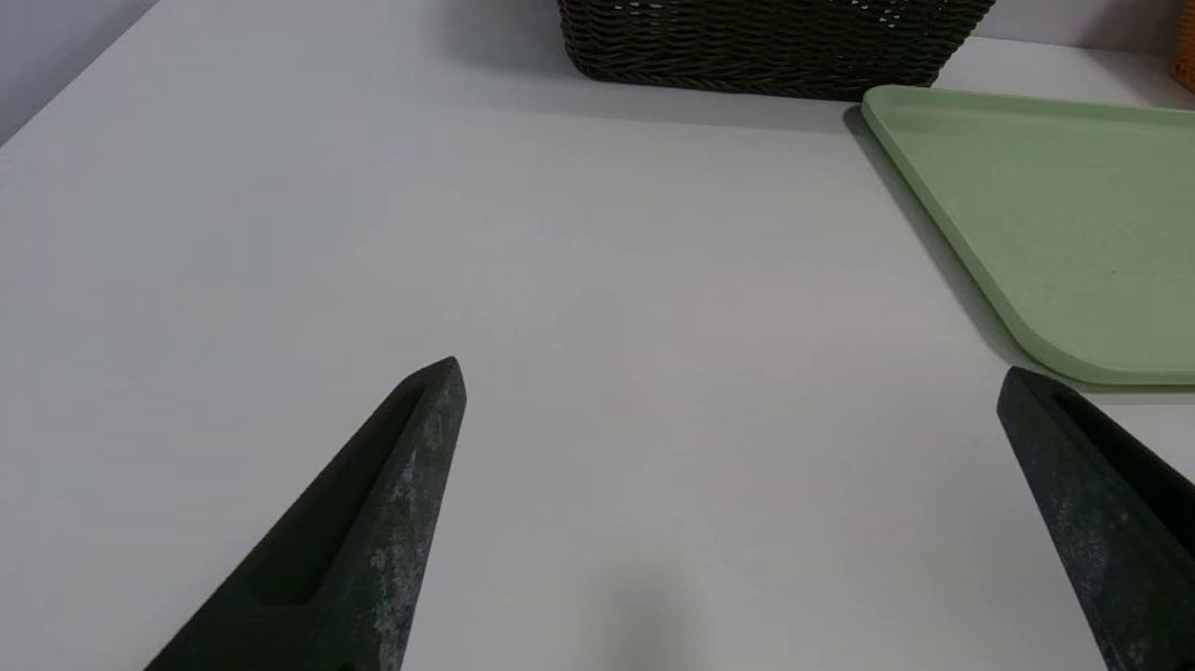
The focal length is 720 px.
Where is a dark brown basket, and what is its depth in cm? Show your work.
Position in the image: (811, 48)
Edge pixels: (566, 50), (954, 50)
Apparent size = 954 - 566 = 388 px
Physical size ≈ 23.5 cm
Distance from the camera = focal length · physical size / apparent size = 720 · 23.5 / 388 = 43.6 cm
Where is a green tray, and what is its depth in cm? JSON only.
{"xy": [1169, 236], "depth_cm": 37.9}
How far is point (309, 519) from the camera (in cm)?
8.4
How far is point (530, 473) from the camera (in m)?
0.222
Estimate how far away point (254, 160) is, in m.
0.328
